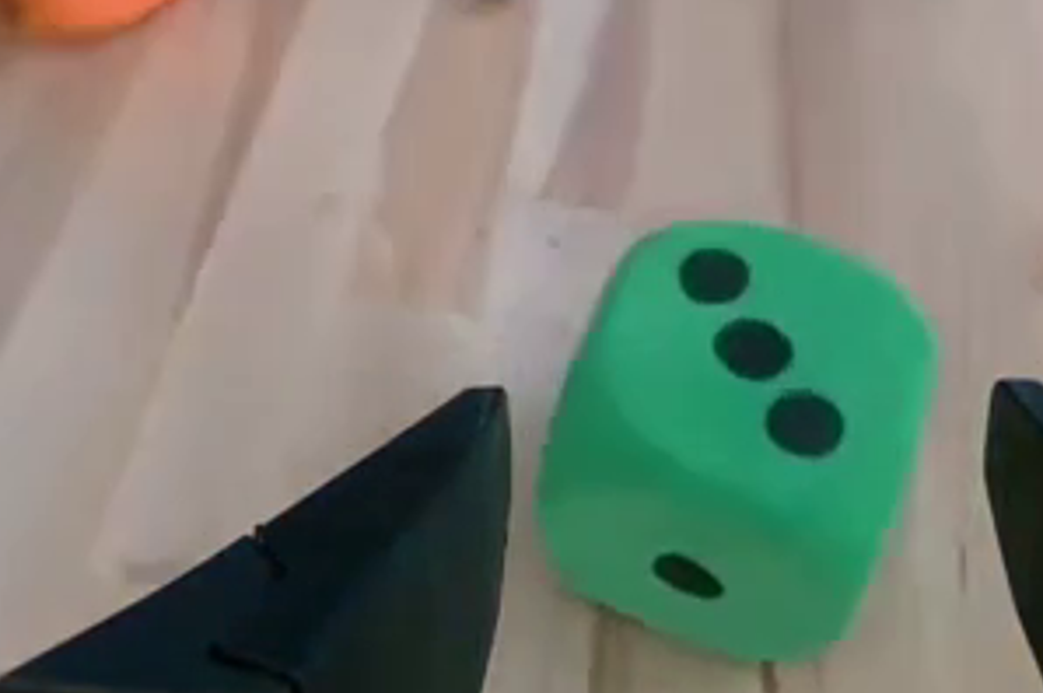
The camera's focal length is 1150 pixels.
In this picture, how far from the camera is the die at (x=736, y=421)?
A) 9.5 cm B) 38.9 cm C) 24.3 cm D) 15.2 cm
C
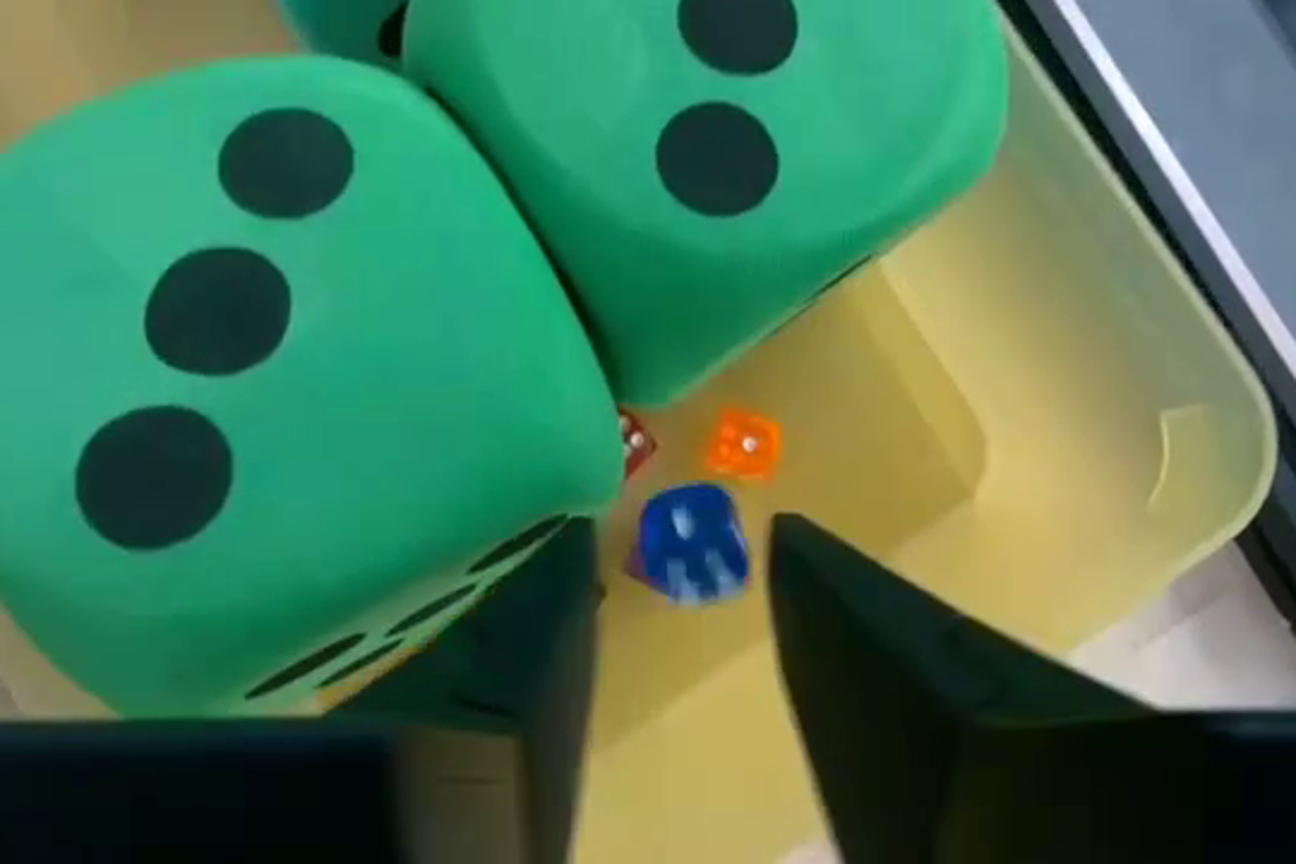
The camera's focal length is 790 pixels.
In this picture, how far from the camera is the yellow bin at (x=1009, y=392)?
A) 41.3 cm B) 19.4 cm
B
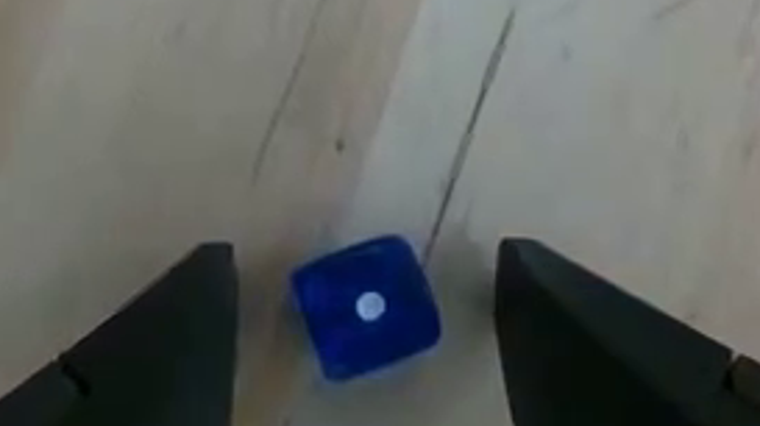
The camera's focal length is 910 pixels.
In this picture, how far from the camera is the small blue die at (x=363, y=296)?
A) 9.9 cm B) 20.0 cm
A
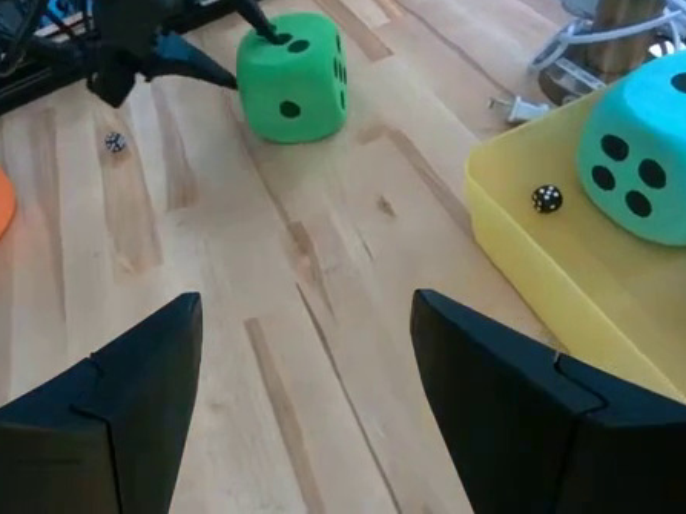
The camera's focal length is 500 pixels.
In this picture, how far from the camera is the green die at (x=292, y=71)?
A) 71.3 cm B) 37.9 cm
B
